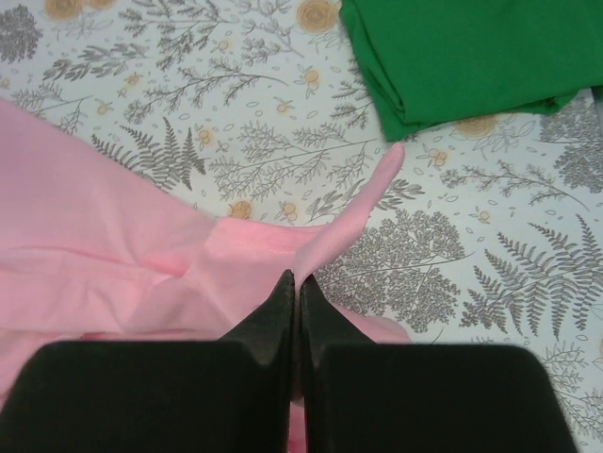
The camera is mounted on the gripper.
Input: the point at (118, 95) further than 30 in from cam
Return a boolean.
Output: false
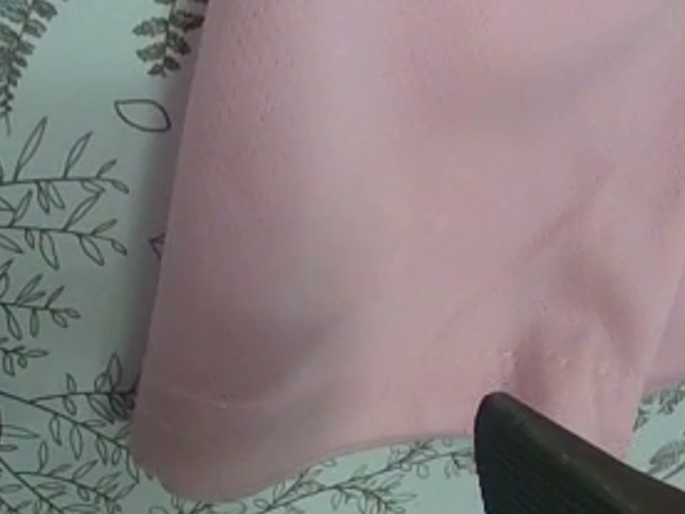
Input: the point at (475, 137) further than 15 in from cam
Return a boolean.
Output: false
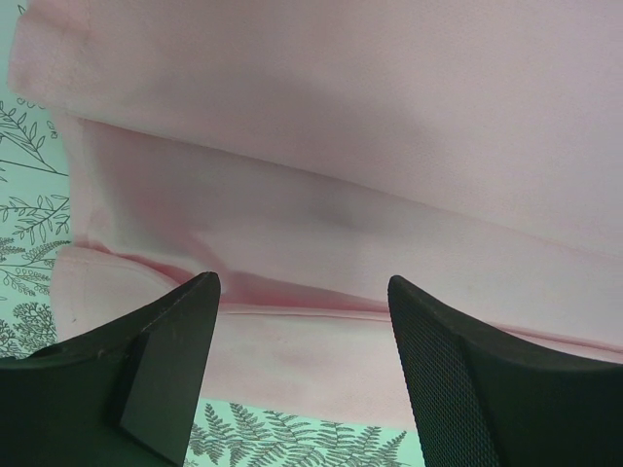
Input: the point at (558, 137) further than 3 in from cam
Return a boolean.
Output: true
